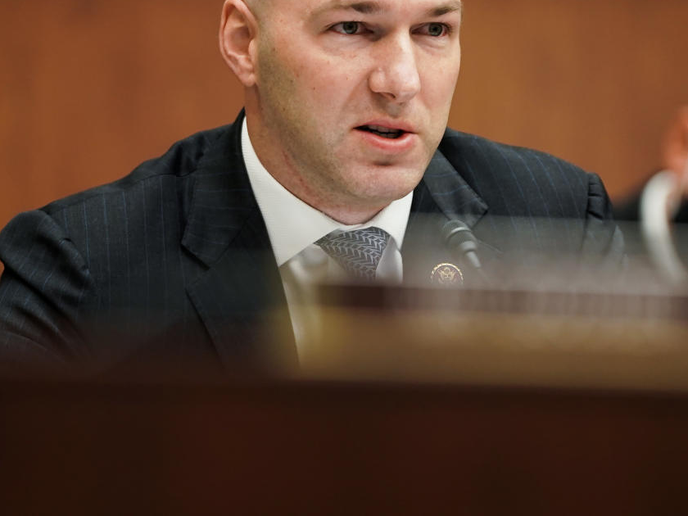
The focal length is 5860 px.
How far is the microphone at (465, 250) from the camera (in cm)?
367.4
